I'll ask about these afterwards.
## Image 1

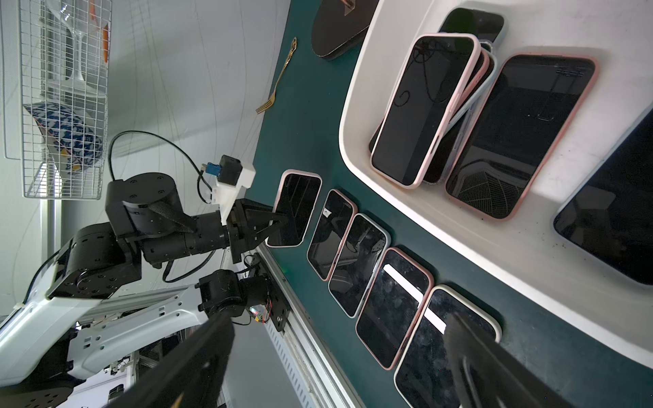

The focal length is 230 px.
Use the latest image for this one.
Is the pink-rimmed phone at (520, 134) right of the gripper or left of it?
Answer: right
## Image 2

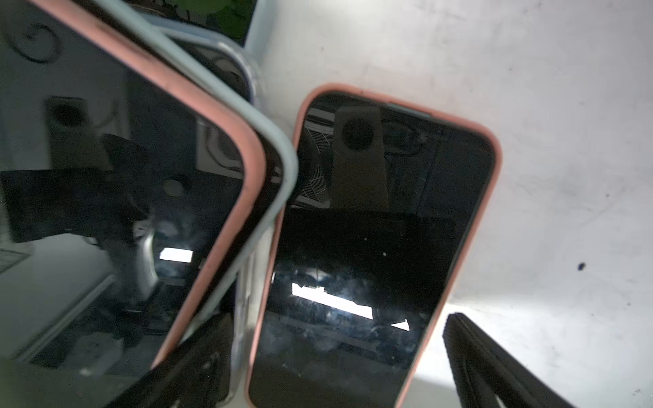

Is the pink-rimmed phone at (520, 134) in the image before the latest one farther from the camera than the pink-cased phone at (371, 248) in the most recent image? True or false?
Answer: true
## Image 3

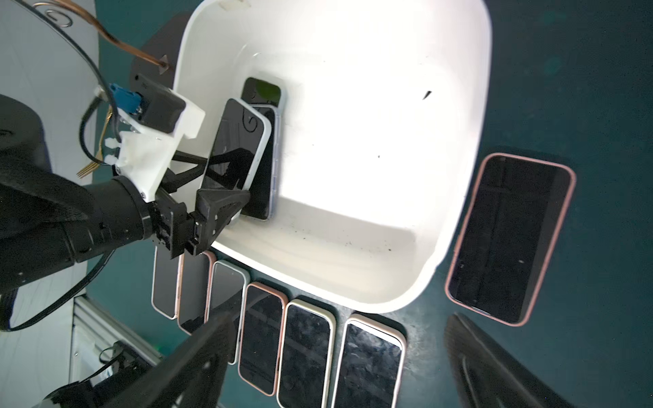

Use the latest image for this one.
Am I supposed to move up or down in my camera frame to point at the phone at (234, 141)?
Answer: up
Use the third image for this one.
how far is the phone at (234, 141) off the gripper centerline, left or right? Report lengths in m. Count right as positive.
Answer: -0.134
